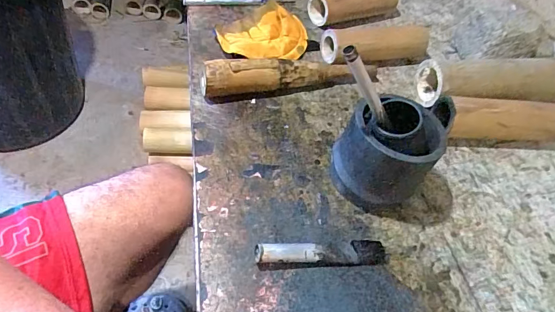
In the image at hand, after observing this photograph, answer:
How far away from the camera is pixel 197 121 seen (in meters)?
0.508

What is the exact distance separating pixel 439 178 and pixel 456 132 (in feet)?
0.262

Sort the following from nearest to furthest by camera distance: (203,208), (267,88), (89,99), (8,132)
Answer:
(203,208) < (267,88) < (8,132) < (89,99)

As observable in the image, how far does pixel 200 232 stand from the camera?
41.3cm

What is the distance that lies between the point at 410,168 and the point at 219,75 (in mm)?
268

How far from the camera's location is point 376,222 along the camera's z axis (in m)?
0.464

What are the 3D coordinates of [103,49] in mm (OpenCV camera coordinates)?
(-614, -374, 1289)

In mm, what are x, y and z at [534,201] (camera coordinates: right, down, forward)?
(336, 59, 528)

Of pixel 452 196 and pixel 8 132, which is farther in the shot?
pixel 8 132

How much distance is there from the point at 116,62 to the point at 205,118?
930 millimetres

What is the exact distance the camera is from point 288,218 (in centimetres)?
44.3

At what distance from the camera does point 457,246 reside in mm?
463

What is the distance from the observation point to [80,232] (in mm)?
429

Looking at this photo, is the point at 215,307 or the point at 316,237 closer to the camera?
the point at 215,307

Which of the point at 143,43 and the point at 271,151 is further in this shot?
the point at 143,43

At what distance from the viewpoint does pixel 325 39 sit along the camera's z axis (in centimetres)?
62.4

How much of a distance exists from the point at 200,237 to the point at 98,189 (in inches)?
6.34

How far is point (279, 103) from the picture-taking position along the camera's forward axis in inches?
21.82

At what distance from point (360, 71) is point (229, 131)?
213 millimetres

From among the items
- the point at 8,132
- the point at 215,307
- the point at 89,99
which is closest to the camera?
the point at 215,307

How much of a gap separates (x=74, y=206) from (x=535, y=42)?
72.9cm

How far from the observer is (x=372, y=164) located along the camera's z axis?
1.381 ft

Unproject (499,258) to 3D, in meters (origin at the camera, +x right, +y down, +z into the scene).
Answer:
(0.254, 0.117, 0.462)
